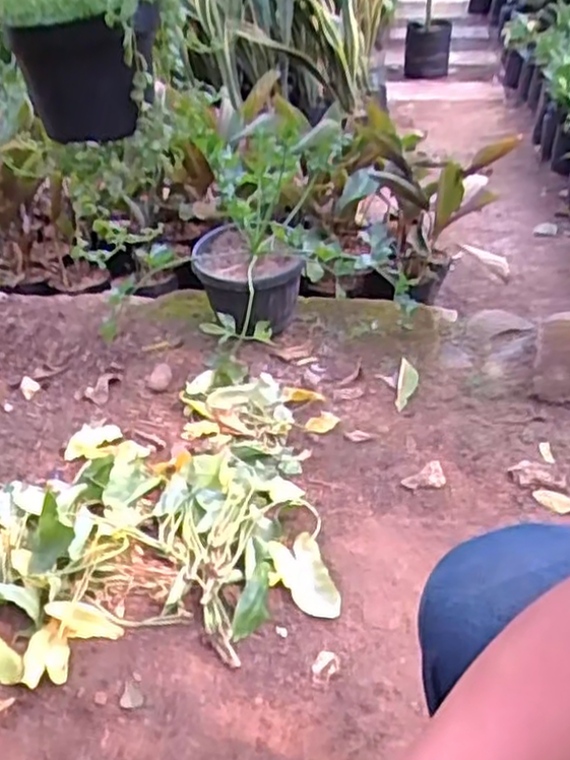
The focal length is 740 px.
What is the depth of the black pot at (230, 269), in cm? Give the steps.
Edge pixels: (191, 266), (304, 266)
Actual size ≈ 19.5 cm
Size in the image = 304 - 191 = 113 px
Depth = focal length · actual size / size in the image = 740 · 19.5 / 113 = 127.7 cm
